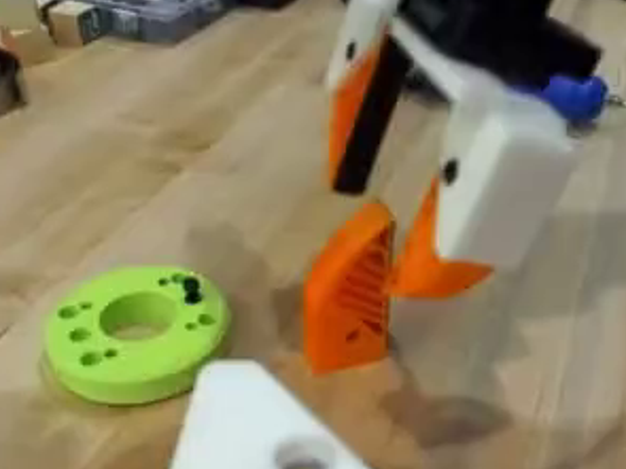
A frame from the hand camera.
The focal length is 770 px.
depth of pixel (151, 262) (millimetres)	468
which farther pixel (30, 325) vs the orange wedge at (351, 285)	pixel (30, 325)
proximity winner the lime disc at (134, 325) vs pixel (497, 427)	pixel (497, 427)
